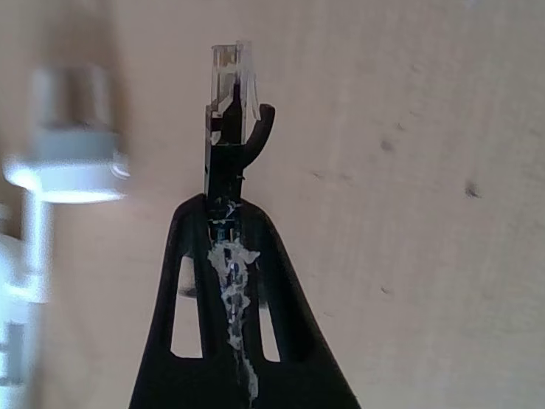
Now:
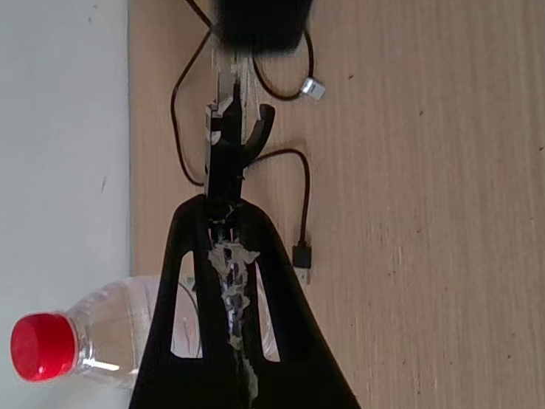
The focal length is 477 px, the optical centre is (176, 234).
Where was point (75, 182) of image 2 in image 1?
out of view
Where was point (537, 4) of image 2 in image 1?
out of view
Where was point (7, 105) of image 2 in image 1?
out of view
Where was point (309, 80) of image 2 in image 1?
out of view
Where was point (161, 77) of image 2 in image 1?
out of view
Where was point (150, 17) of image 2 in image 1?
out of view
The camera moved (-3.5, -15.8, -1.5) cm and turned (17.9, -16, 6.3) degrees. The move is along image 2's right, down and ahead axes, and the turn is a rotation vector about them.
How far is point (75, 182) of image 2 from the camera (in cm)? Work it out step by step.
Same point in image 1: out of view, so can't triangulate
Depth by eye ≈ 50.1 cm
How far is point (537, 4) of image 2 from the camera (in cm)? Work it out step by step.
Same point in image 1: out of view, so can't triangulate
Depth by eye ≈ 28.5 cm
